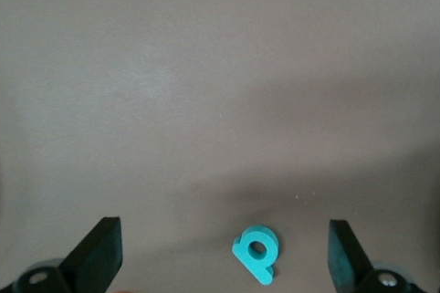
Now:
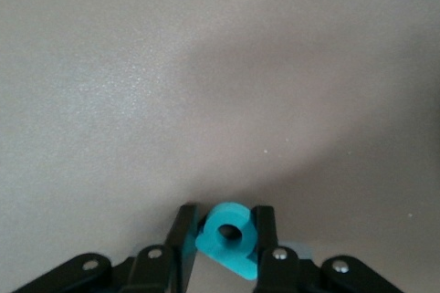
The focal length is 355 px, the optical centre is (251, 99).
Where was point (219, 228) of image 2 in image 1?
[251, 243]
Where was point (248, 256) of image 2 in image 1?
[267, 268]
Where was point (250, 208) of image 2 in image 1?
[275, 232]
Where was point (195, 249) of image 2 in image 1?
[231, 253]
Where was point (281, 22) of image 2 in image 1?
[330, 110]
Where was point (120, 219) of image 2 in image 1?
[182, 215]
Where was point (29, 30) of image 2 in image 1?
[154, 70]
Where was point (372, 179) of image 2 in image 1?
[367, 235]
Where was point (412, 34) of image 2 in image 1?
[420, 141]
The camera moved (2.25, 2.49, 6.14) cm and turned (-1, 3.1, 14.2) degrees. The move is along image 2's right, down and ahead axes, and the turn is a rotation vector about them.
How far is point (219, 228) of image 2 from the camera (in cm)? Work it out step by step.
In image 1: (251, 243)
Lens distortion: small
With the camera's turn undone = (251, 243) rotated by (1, -3.1, -14.2) degrees = (266, 234)
Disparity in x = 266 − 219 = 47 px
Pixels from centre = 266 − 251 = 15 px
Depth = (focal length × move right − pixels from centre × move ahead) ÷ disparity = (355 × 2.25 − 15 × 6.14) ÷ 47 = (798.75 − 92.1) ÷ 47 = 706.65 ÷ 47 = 15.0 cm
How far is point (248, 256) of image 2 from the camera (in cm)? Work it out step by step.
In image 1: (267, 268)
Lens distortion: small
With the camera's turn undone = (267, 268) rotated by (1, -3.1, -14.2) degrees = (288, 253)
Disparity in x = 288 − 248 = 40 px
Pixels from centre = 288 − 251 = 37 px
Depth = (focal length × move right − pixels from centre × move ahead) ÷ disparity = (355 × 2.25 − 37 × 6.14) ÷ 40 = (798.75 − 227.18) ÷ 40 = 571.57 ÷ 40 = 14.3 cm
